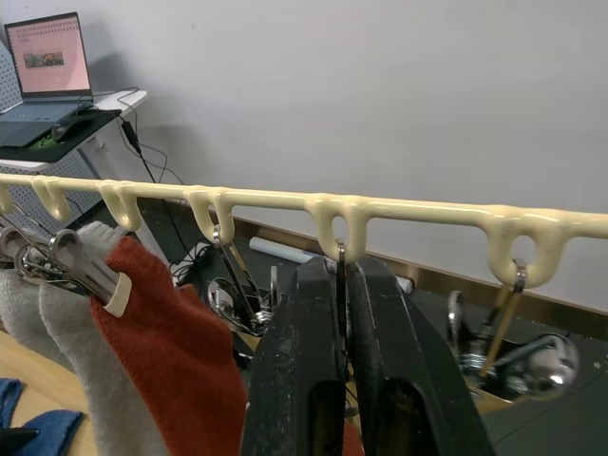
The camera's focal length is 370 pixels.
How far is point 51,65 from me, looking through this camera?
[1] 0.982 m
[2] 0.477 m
1
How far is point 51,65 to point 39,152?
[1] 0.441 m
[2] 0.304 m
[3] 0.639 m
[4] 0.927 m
2
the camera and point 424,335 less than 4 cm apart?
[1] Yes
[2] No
2
